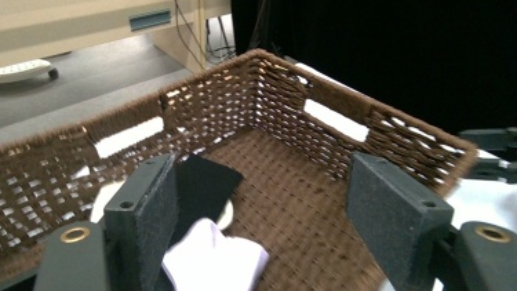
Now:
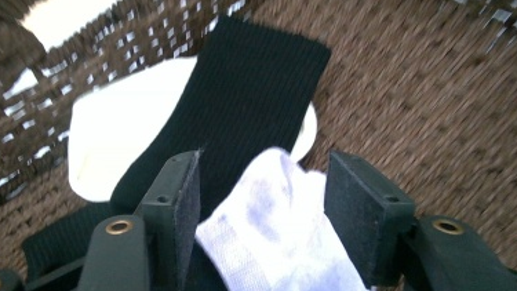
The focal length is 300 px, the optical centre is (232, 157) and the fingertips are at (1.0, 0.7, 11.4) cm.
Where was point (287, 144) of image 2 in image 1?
[214, 217]
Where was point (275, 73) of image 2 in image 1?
[213, 183]
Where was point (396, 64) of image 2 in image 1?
[281, 188]
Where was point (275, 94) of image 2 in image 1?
[211, 193]
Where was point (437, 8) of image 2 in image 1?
[305, 164]
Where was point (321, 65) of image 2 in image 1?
[236, 181]
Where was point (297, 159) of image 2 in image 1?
[220, 228]
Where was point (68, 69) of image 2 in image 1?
[106, 169]
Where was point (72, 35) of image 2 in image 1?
[113, 153]
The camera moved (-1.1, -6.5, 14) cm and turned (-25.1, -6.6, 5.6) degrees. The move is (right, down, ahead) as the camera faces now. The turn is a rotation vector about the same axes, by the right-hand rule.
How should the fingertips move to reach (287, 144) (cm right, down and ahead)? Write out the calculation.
Match in image 1: (214, 217)
Lens distortion: small
Without the rotation = (214, 217) rotated by (25.1, 6.6, -5.6) degrees = (249, 83)
Parallax in y = 83 − 144 = -61 px
Pixels from centre = 83 − 157 = -74 px
Depth = (focal length × move down − pixels from centre × move ahead) / parallax = (300 × (-6.5) − (-74) × 14) / (-61) = (-1950 − (-1036)) / (-61) = -914 / (-61) = 15.0 cm
Right of the camera = (x − centre x) × depth / focal length = (287 − 232) × 15.0 / 300 = 2.8 cm
Down from the camera = (y − centre y) × depth / focal length = (144 − 157) × 15.0 / 300 = -0.7 cm
Offset = (right, down, depth) − fingertips = (2.8, -0.7, 15.0) − (1.0, 0.7, 11.4) = (1.8, -1.4, 3.6) cm
If I closed now, would that point be between the fingertips? no
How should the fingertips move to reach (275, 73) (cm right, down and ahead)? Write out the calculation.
Match in image 1: (213, 183)
Lens distortion: small
Without the rotation = (213, 183) rotated by (25.1, 6.6, -5.6) degrees = (244, 47)
Parallax in x = 244 − 275 = -31 px
Pixels from centre = 244 − 232 = 12 px
Depth = (focal length × move right − pixels from centre × move ahead) / parallax = (300 × (-1.1) − 12 × 14) / (-31) = (-330 − 168) / (-31) = -498 / (-31) = 16.1 cm
Right of the camera = (x − centre x) × depth / focal length = (275 − 232) × 16.1 / 300 = 2.3 cm
Down from the camera = (y − centre y) × depth / focal length = (73 − 157) × 16.1 / 300 = -4.5 cm
Offset = (right, down, depth) − fingertips = (2.3, -4.5, 16.1) − (1.0, 0.7, 11.4) = (1.3, -5.2, 4.7) cm
If I closed now, would that point be between the fingertips? no
